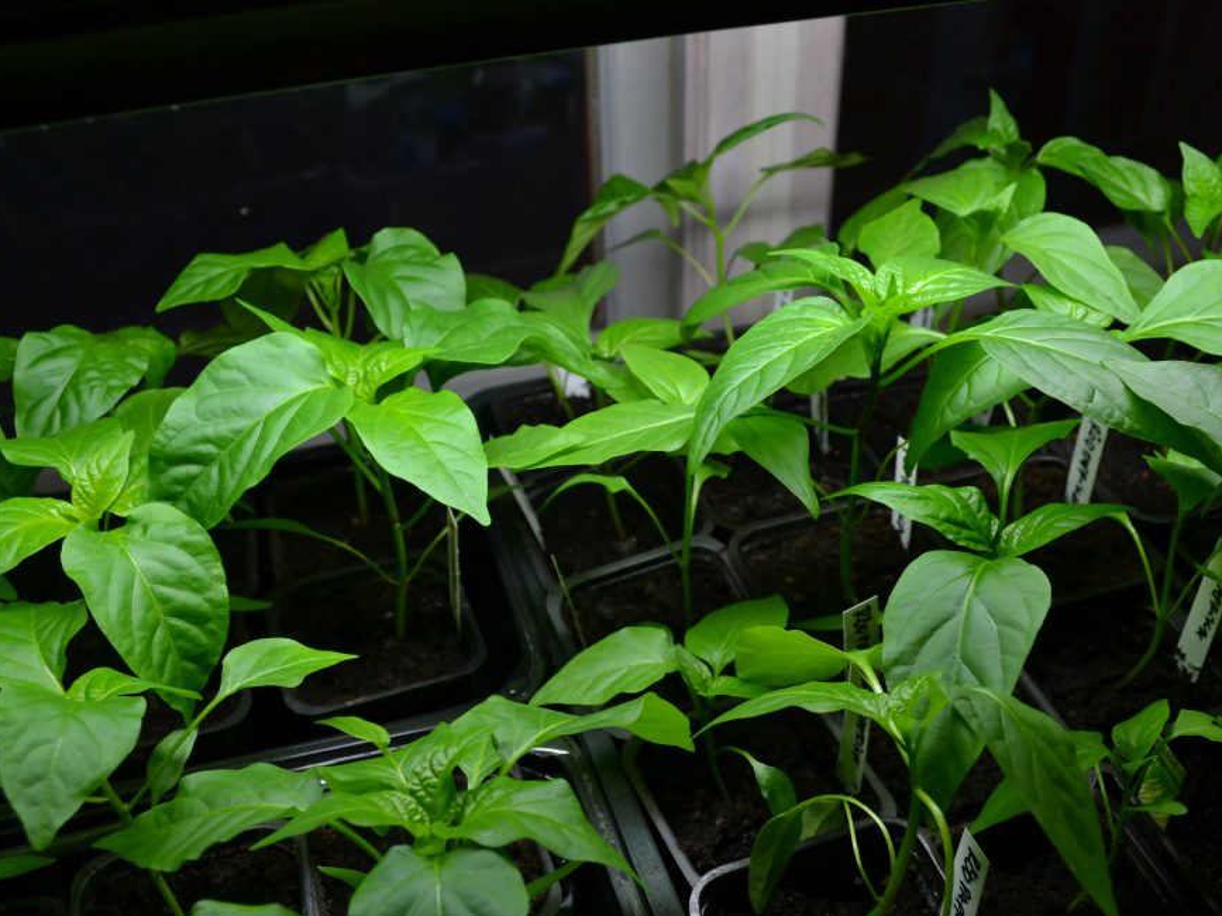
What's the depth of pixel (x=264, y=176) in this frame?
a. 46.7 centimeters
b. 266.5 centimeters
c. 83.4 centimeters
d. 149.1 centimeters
c.
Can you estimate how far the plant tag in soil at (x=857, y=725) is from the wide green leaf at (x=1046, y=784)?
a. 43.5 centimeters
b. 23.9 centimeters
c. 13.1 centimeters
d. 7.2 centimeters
c.
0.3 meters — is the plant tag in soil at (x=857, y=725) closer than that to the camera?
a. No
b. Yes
a.
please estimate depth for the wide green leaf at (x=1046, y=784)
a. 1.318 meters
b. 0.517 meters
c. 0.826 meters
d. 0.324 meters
b.
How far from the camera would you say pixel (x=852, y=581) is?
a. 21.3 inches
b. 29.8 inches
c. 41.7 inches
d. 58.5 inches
b.
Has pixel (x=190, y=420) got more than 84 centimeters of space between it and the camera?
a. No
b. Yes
a.
